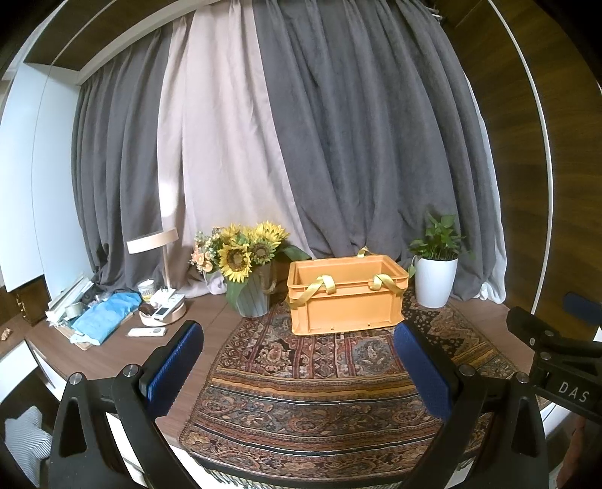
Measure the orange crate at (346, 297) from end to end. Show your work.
Actual size: about 29.0 cm
Edges: (286, 300), (407, 286)
Apparent size = sqrt((407 - 286)^2 + (300 - 286)^2) = 122 px
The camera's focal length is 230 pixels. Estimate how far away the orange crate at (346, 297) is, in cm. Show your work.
Depth = focal length * actual size / apparent size = 230 * 29.0 / 122 = 54.7 cm
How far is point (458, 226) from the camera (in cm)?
59.5
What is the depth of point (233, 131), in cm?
66.2
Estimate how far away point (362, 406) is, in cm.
32.8
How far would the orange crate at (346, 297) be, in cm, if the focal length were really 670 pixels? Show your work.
Depth = focal length * actual size / apparent size = 670 * 29.0 / 122 = 159.3 cm
